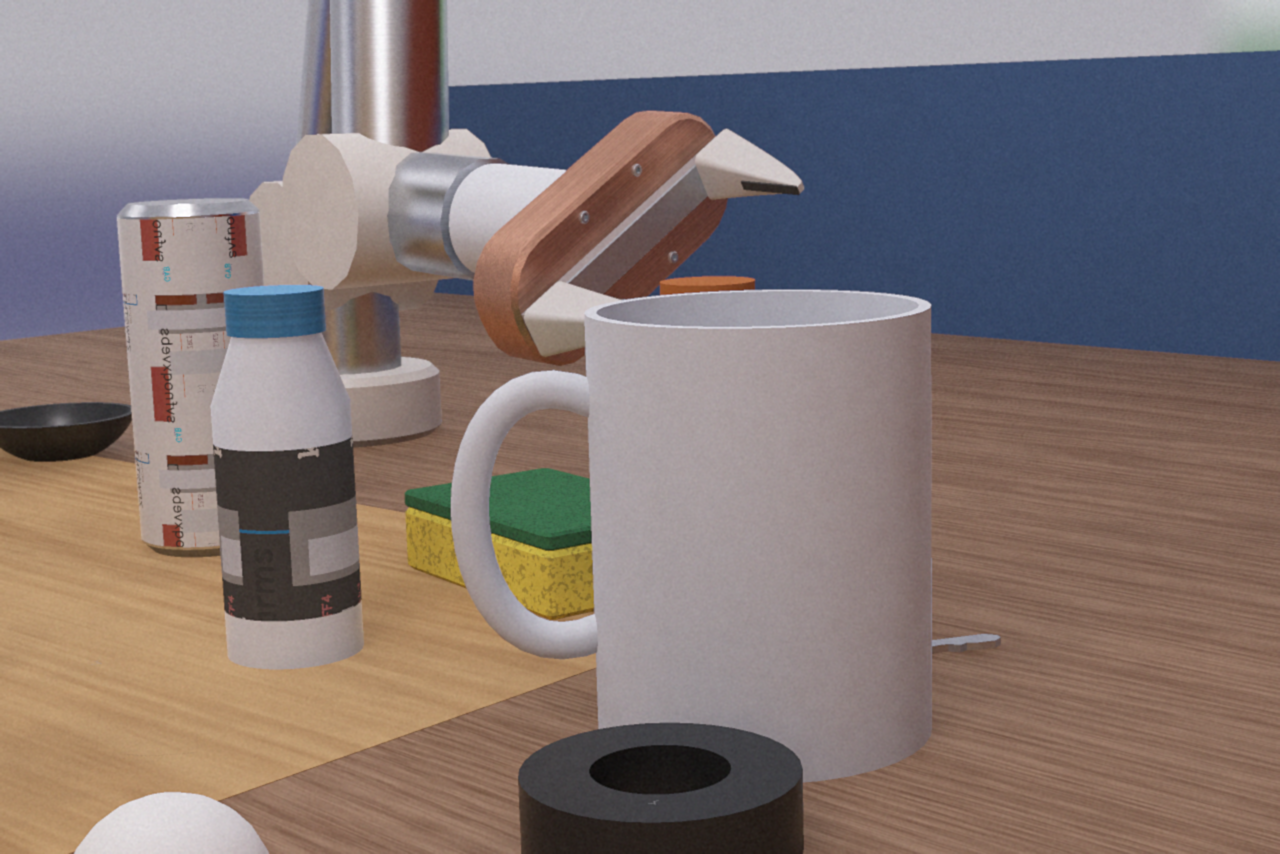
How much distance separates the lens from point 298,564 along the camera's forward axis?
0.56 meters

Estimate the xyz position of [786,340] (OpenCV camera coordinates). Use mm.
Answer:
(35, -20, 445)

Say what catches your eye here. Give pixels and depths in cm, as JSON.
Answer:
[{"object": "mug", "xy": [742, 518], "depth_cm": 45.2}, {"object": "can", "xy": [181, 354], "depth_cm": 70.0}]

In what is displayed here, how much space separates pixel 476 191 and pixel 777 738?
400 millimetres

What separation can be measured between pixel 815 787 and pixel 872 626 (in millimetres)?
42

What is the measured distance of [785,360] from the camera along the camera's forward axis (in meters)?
0.45

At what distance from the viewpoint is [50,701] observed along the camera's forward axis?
545 millimetres

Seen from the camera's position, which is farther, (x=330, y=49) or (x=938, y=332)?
(x=938, y=332)

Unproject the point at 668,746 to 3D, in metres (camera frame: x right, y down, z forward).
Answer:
(0.007, 0.074, 0.437)

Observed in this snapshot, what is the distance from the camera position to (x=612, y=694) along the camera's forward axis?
48.6 centimetres

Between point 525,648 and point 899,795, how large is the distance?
106mm

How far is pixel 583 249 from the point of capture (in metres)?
0.75

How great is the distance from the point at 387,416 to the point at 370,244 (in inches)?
5.14

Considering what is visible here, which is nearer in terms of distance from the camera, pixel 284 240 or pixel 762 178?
pixel 762 178

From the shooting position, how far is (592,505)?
49.0 cm

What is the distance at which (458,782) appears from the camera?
471 mm

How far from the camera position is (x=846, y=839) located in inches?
16.83

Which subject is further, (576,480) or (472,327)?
(472,327)
